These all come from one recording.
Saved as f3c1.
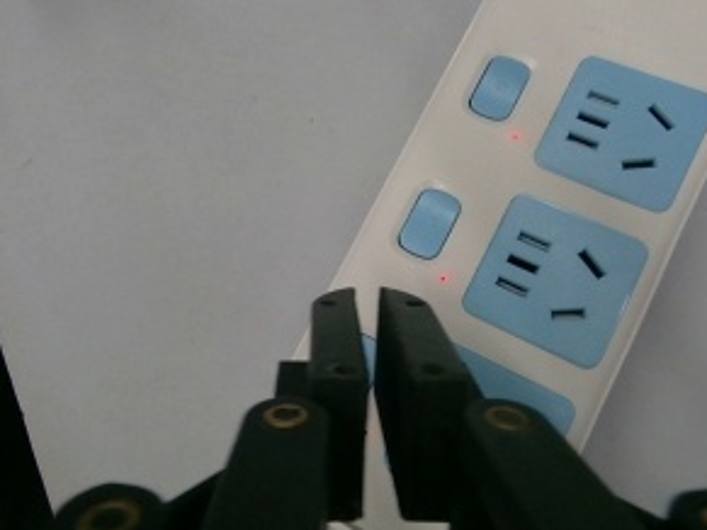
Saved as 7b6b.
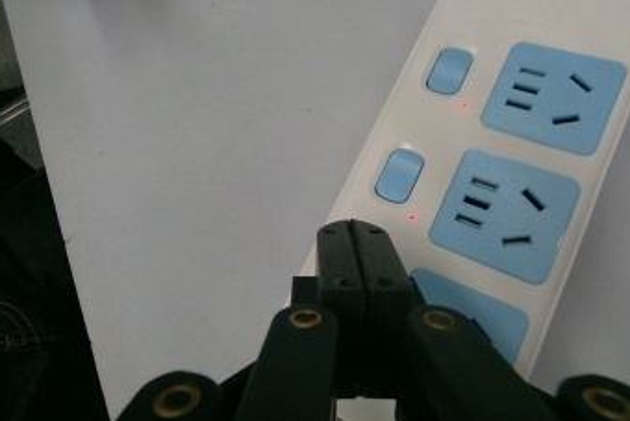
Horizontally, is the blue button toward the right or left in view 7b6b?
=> right
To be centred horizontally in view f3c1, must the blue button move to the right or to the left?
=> left
